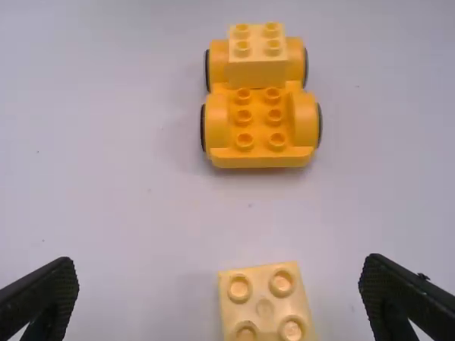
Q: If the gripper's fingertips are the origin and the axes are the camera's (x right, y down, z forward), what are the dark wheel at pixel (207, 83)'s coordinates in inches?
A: (-0.3, -3.4, 3.5)
